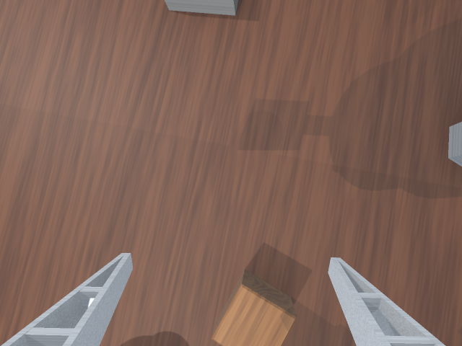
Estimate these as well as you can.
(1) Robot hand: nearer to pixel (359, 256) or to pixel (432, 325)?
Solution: pixel (359, 256)
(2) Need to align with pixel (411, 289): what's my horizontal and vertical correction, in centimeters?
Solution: 12.1 to the right, then 7.1 down
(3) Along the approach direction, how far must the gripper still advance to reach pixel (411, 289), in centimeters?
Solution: 5.9
